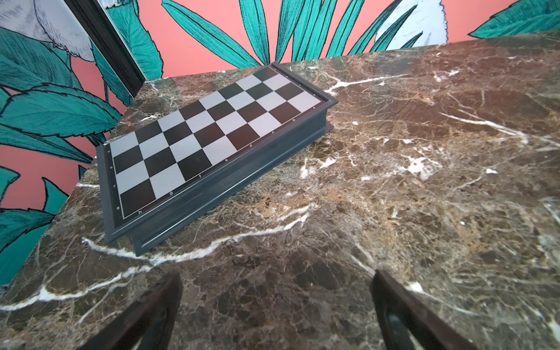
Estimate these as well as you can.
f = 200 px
Input: Side offset from my fingertips to the checkered board at pixel (164, 156) (inches)? A rough figure will do.
Output: left: 5 in
Input: Give the along-axis distance from the fingertip plane to the checkered board at pixel (164, 156). I need it in inches. A rough figure will do.
Output: 5 in
